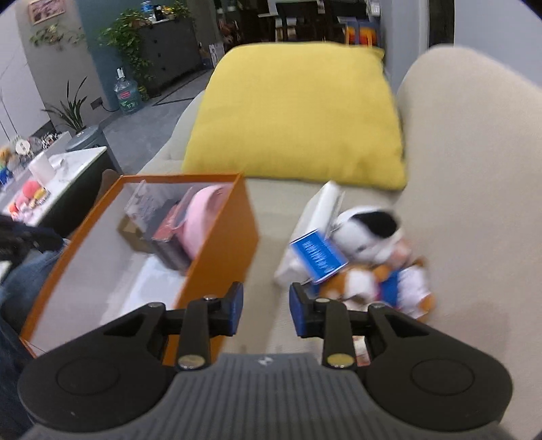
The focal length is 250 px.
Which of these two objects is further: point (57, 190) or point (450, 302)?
point (57, 190)

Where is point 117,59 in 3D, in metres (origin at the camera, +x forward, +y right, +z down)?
(2.156, -1.781, -1.998)

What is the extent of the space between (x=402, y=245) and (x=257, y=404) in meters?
0.334

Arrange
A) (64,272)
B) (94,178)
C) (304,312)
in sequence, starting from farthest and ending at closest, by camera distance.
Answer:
(94,178) → (64,272) → (304,312)

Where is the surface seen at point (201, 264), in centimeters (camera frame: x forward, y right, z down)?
(23.2, -6.1, 3.7)

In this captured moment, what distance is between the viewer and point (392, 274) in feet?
0.816

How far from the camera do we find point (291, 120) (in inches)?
17.23

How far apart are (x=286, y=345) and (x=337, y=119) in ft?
1.231

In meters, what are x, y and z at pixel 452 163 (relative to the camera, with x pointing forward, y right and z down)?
(0.263, 0.249, -0.083)

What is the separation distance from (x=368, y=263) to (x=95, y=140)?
1.447 meters

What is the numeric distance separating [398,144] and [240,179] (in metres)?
0.306

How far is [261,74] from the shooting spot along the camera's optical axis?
477 millimetres

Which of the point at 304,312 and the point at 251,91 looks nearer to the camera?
the point at 304,312

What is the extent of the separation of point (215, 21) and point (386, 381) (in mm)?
4853

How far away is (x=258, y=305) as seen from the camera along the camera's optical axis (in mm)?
326

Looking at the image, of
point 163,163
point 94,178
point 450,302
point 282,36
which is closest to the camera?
point 450,302

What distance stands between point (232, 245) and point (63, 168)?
1.012 meters

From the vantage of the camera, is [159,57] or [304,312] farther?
[159,57]

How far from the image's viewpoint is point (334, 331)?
0.227ft

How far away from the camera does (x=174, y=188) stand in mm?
336

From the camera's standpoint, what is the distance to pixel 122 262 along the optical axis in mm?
370

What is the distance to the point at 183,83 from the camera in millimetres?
2939

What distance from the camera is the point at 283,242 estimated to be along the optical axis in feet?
1.276
